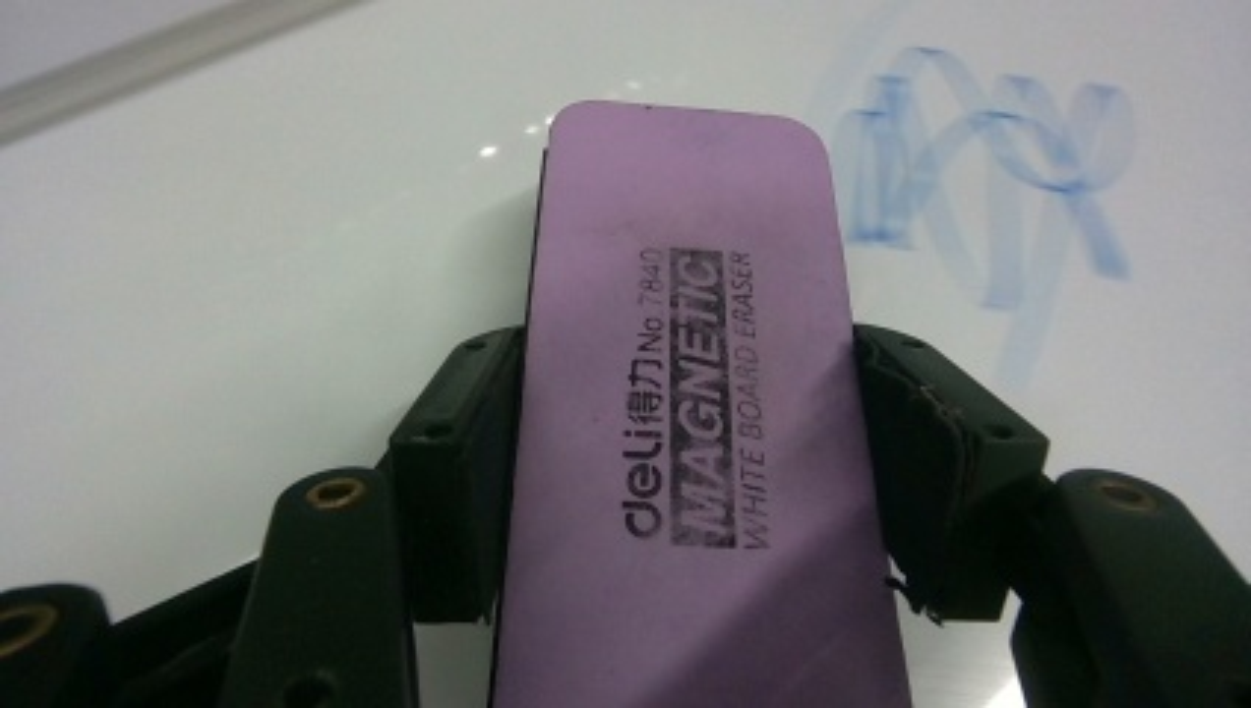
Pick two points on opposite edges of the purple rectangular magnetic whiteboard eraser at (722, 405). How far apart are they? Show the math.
True span ≈ 4.4 cm
Edge pixels: (523, 405), (857, 405)
Apparent span = 857 − 523 = 334 px
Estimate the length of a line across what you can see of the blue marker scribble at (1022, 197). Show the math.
True span ≈ 7.2 cm
Edge pixels: (883, 75), (1111, 276)
Apparent span = √((1111 − 883)² + (276 − 75)²) = 304 px
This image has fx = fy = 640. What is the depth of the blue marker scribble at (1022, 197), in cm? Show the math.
Distance from the camera = focal length × true span ÷ apparent span = 640 × 7.2 ÷ 304 = 15.2 cm
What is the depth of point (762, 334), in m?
0.09
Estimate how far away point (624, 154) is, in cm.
10.0
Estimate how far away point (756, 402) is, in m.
0.08
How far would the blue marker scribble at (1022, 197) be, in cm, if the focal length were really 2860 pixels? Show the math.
Distance from the camera = focal length × true span ÷ apparent span = 2860 × 7.2 ÷ 304 = 67.7 cm
